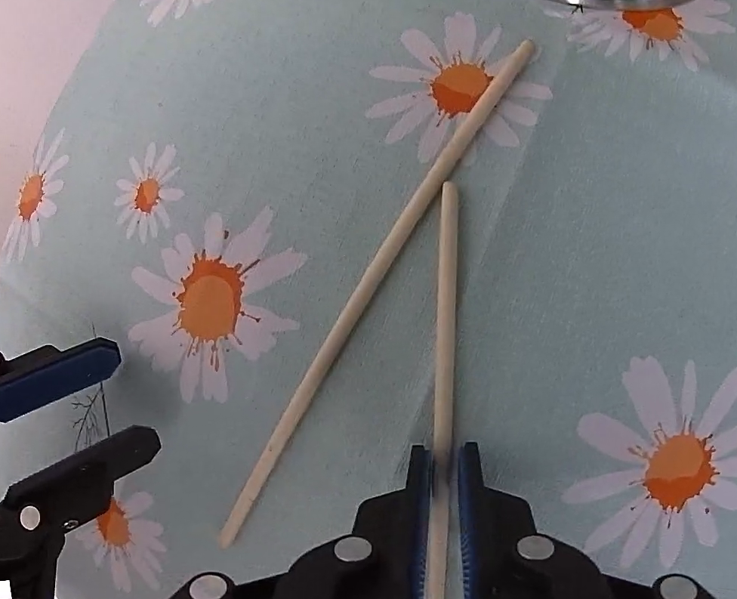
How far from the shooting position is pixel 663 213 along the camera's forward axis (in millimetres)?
113

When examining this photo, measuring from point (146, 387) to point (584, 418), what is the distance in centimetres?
14.5

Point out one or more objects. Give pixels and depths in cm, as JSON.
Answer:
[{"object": "daisy tablecloth", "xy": [708, 221], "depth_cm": 10.9}]

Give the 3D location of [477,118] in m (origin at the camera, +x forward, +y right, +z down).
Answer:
(0.128, 0.031, -0.054)

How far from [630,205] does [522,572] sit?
10.3 cm

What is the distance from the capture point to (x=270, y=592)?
72mm

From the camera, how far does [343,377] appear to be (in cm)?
13.4

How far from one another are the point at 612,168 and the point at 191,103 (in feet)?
0.489

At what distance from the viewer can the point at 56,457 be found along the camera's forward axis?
16.7 centimetres

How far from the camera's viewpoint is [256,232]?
0.475 feet

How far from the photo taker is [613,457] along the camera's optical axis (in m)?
0.112

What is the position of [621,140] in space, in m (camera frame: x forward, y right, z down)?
(0.118, 0.073, -0.050)

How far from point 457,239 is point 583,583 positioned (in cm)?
9.4

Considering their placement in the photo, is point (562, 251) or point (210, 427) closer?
point (562, 251)

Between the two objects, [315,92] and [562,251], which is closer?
[562,251]

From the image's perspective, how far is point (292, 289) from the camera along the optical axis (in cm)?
14.0

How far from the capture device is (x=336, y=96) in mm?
142
